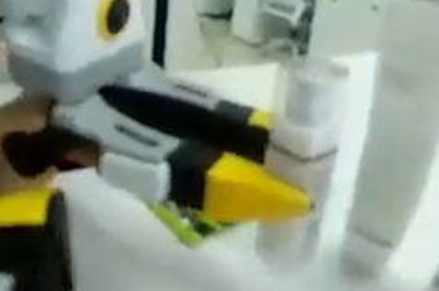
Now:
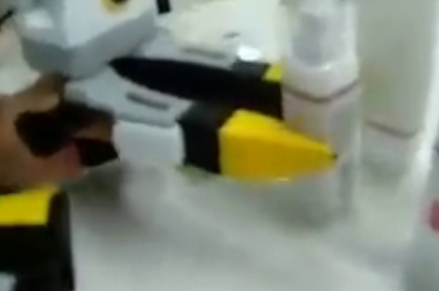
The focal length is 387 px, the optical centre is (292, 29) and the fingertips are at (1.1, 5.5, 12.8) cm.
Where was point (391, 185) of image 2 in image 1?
[372, 283]
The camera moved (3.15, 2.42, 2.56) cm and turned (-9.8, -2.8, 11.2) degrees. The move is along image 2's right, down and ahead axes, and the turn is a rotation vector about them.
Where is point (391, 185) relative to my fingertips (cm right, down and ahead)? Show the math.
In image 1: (372, 283)
Lens distortion: too large to triangulate
Estimated depth: about 22.2 cm
Right of the camera: about 6.2 cm
Down from the camera: about 9.8 cm
Offset = (right, down, depth) - fingertips = (6.2, 9.8, 22.2) - (1.1, 5.5, 12.8) = (5.1, 4.3, 9.4) cm
Would the fingertips close on that exact spot? no
